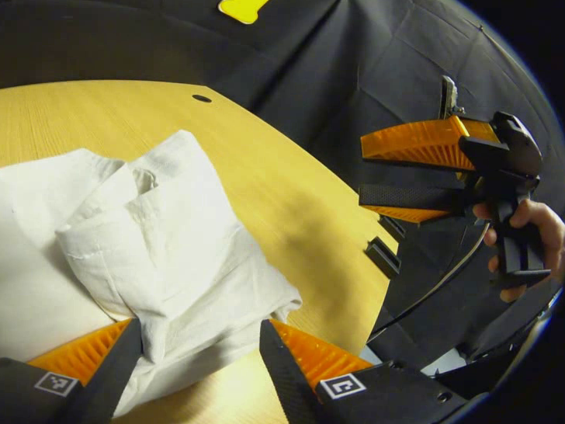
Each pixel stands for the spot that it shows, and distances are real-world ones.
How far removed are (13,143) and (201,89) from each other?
0.549 metres

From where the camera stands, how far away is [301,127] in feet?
2.855

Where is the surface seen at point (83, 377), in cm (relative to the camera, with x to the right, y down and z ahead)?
(-6.8, 7.5, 5.1)

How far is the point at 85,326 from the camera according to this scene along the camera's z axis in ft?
0.317

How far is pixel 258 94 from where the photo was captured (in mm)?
857

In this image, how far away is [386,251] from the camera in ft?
1.311

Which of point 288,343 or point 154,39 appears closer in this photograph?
point 288,343

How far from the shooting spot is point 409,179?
80.1 cm

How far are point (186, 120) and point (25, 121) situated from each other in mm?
293

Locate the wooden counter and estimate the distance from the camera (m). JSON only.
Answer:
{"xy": [56, 112], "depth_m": 0.240}

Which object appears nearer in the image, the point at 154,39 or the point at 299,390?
the point at 299,390

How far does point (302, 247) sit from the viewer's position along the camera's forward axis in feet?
1.020

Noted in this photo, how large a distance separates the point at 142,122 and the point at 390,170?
0.772 meters

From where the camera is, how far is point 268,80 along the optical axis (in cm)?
82.4

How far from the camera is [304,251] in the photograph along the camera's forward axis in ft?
1.007

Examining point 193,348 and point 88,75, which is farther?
point 88,75

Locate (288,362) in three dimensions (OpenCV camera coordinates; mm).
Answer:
(9, 76, 96)

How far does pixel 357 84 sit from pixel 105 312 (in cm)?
93.4
